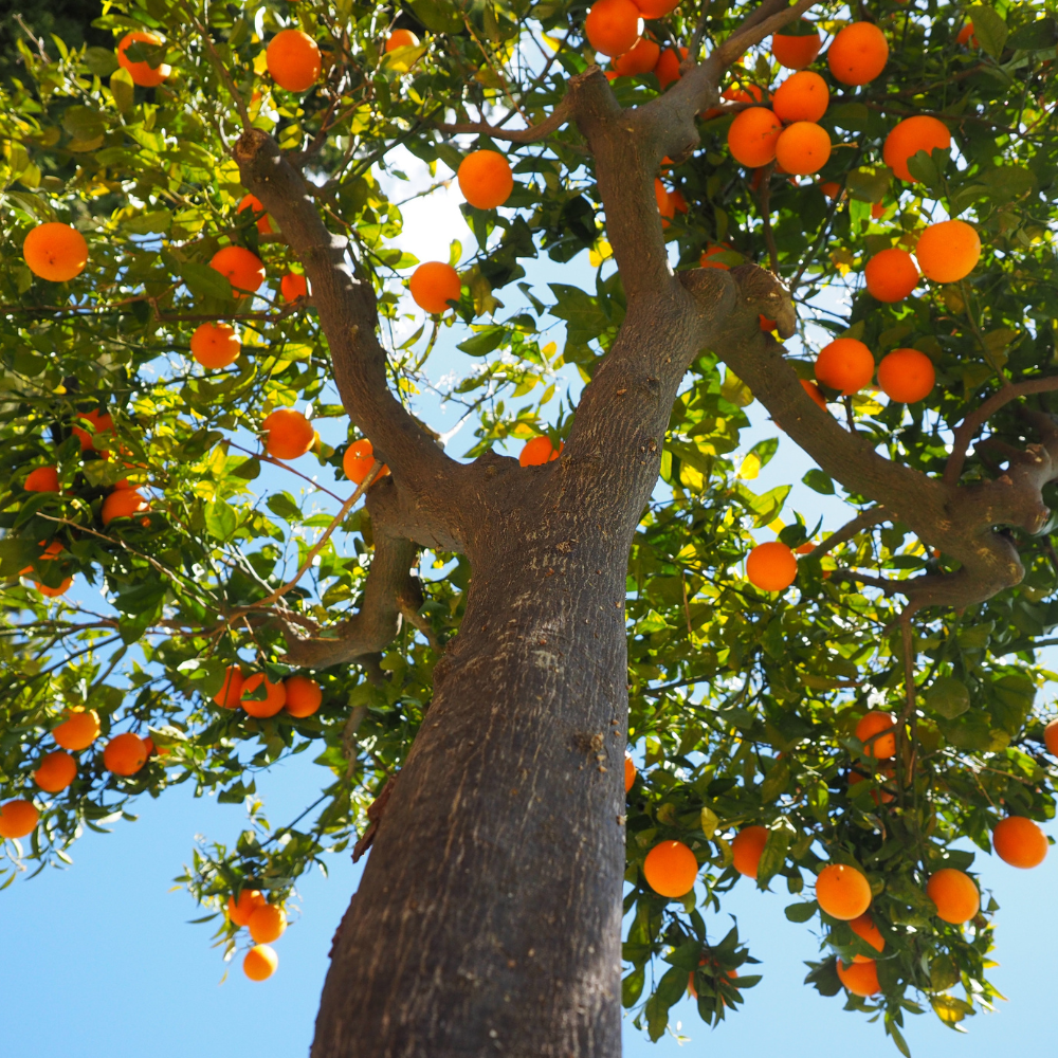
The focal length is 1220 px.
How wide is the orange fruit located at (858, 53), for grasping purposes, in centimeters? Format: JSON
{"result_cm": 7.0}
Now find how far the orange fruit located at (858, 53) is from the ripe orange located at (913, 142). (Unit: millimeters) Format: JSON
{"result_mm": 113}
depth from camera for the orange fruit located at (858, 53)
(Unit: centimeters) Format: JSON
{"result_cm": 131.1}
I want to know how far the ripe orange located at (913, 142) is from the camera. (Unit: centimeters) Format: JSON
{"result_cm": 130.7}
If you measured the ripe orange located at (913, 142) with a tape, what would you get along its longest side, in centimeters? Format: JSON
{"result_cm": 7.4}
